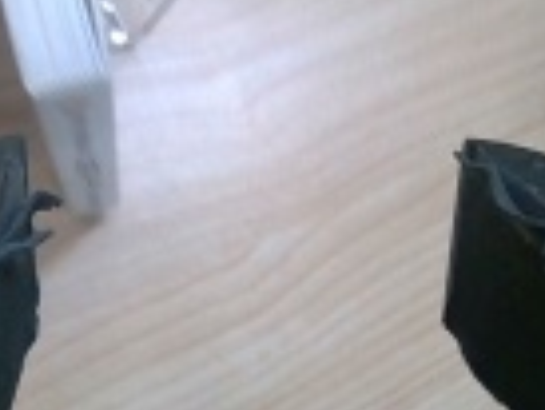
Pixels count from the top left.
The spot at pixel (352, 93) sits 34.2 cm from the camera.
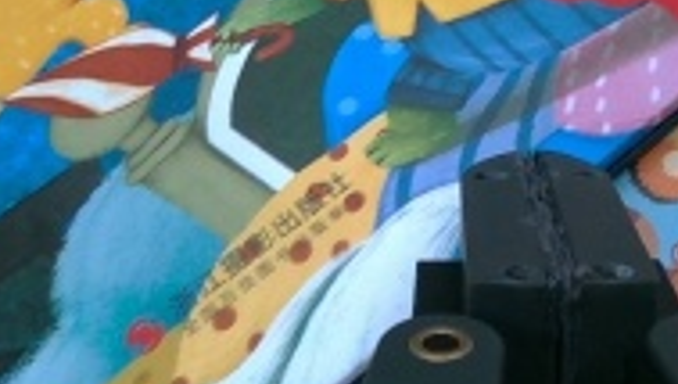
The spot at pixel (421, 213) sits 9.8 cm from the camera.
